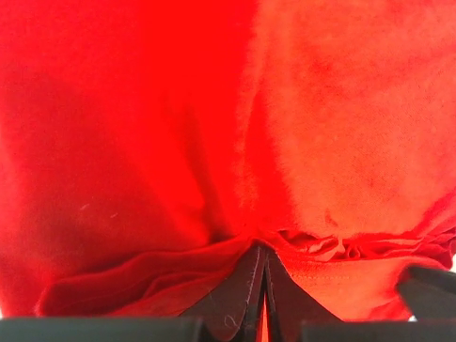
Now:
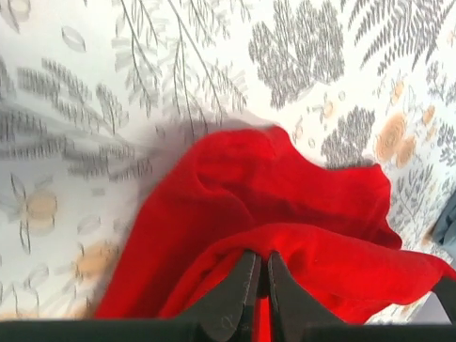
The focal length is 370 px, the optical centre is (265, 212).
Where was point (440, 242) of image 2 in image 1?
out of view
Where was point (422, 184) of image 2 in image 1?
out of view
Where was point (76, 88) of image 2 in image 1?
out of view
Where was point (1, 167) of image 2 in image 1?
out of view
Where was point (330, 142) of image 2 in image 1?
out of view
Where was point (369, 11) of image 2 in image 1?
out of view
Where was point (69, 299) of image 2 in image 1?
out of view
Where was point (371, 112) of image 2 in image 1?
out of view
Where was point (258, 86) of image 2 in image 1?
out of view
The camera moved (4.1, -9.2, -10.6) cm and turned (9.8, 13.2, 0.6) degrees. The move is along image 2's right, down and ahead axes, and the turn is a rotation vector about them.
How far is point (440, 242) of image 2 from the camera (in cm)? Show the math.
Match in image 1: out of view, so can't triangulate
Depth ≈ 50.6 cm
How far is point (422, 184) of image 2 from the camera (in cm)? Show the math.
Match in image 1: out of view, so can't triangulate
Depth ≈ 40.1 cm
